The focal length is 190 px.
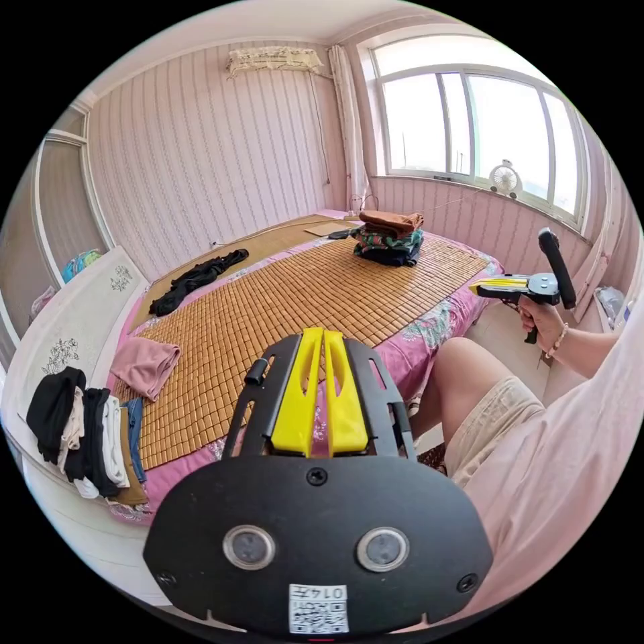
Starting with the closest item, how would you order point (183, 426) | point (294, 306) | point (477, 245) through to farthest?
point (183, 426), point (294, 306), point (477, 245)

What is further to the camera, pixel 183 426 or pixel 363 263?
pixel 363 263

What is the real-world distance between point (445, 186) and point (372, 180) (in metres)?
0.903

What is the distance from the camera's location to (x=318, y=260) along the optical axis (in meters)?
0.953

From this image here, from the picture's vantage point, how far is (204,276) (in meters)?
1.011

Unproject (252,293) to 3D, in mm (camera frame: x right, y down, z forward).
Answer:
(-324, -159, 815)

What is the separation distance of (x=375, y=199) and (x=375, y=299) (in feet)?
6.194

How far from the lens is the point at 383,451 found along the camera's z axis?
0.057 meters

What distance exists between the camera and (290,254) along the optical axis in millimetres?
1093

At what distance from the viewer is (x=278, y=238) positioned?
138.7 centimetres

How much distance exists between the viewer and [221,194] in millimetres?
1366

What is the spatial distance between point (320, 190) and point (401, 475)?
8.042 ft

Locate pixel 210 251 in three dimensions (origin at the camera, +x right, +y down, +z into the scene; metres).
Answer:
(-1.134, -0.776, 1.606)

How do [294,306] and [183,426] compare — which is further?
[294,306]

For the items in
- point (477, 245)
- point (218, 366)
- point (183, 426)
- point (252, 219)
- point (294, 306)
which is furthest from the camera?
point (252, 219)

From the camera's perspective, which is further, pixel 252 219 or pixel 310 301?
pixel 252 219

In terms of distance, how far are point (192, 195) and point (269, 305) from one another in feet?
5.168

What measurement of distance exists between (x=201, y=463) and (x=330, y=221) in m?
1.812

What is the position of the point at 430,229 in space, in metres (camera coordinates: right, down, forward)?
(1.023, -0.945, 1.493)

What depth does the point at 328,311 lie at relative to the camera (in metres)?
0.644

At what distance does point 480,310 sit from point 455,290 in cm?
18.4

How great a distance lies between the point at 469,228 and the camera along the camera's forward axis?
3.790 feet

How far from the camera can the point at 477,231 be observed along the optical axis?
110.2cm
